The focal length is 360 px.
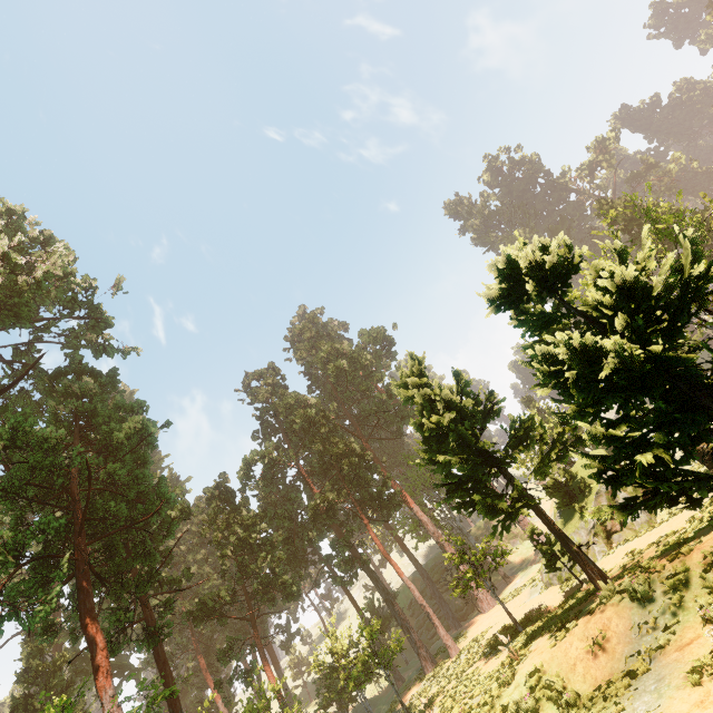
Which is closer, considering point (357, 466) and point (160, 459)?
point (357, 466)

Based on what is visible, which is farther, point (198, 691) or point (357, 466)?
point (198, 691)

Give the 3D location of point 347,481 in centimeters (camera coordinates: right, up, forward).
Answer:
(-95, -1260, 3584)

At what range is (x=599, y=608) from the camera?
960 centimetres

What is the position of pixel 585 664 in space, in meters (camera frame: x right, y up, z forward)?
(5.60, -7.54, 8.73)

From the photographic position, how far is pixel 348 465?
33656 mm

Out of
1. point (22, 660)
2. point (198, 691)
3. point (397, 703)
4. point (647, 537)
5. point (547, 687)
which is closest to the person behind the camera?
point (547, 687)

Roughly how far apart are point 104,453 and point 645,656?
93.7 feet

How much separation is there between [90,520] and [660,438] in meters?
26.9

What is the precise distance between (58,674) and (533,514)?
60942 millimetres

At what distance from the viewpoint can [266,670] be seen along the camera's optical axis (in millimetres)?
25438

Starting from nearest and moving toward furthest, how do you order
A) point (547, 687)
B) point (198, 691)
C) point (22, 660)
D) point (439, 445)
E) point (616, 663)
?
point (616, 663) < point (547, 687) < point (439, 445) < point (22, 660) < point (198, 691)

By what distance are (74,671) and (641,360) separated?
63.7m

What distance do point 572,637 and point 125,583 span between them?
23.2 metres

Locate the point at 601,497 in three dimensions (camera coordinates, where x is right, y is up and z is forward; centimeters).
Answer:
(1583, -912, 2308)

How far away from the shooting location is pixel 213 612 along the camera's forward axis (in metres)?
28.6

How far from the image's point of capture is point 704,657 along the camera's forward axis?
6.13m

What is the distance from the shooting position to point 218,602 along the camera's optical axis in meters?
29.6

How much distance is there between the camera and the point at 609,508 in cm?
439

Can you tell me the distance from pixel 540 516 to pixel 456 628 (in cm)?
3288

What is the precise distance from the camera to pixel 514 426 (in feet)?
50.6

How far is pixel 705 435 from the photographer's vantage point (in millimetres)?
4516

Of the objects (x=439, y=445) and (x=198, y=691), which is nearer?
(x=439, y=445)
